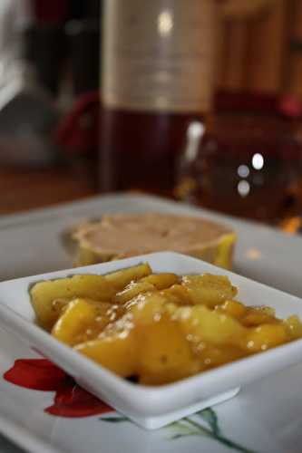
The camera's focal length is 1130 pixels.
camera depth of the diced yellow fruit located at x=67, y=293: 333mm.
